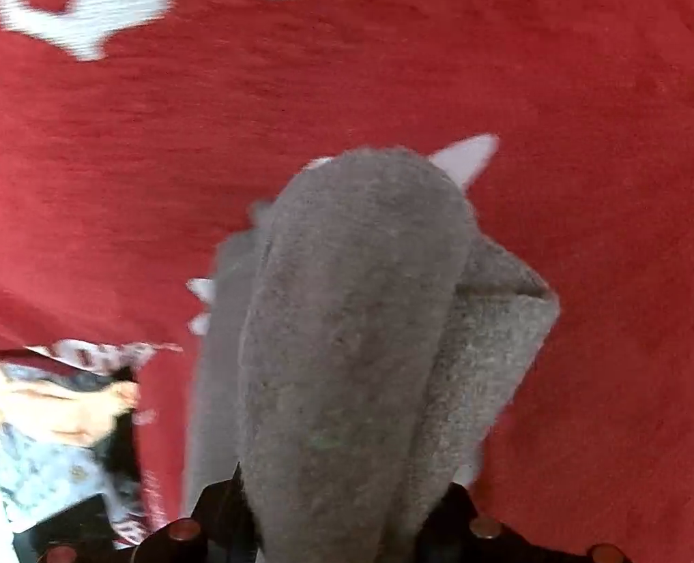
proximity winner the grey cloth at (356, 316) vs the person at (69, 418) ... The grey cloth
point (192, 536) or point (48, 459) nearer camera ... Point (192, 536)
farther from lens, point (354, 309) or point (145, 479) ... Point (145, 479)
point (117, 472) depth ... 88 cm
point (392, 535) distance to camera ... 9 cm
